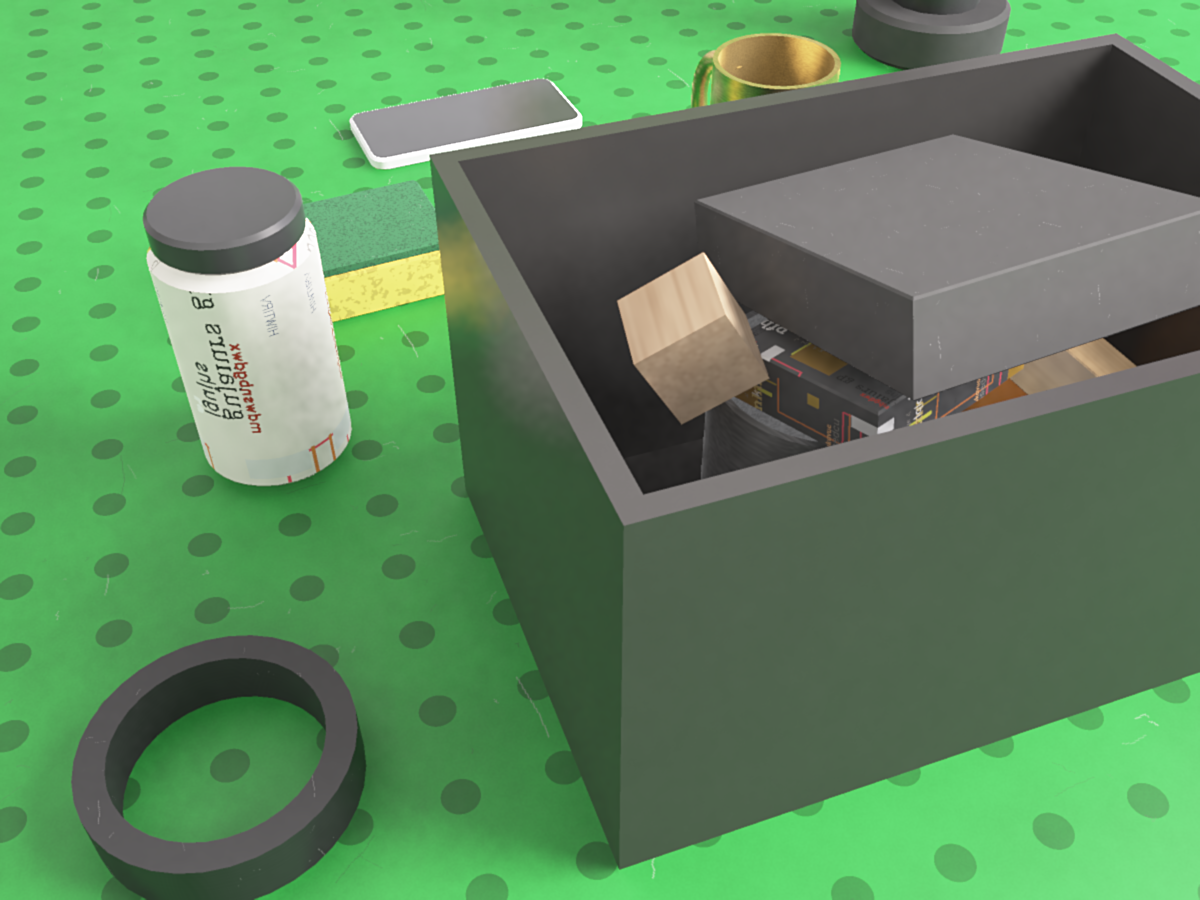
> what is distance of the cube at pixel (691, 339) to the camera
15.7 inches
> From this vantage point, how far off is the box at pixel (953, 258)?
14.6 inches
> Is the jar at pixel (249, 322) out past 40 inches from the camera?
no
> Of the spot at pixel (126, 717) and the spot at pixel (1118, 466), which is a longer way from the camera?
the spot at pixel (126, 717)
> Can you tell how far the spot at pixel (729, 156) is from the camera?
18.9 inches
> I need to know: is the spot at pixel (1186, 644) over 30 inches from the camera?
no
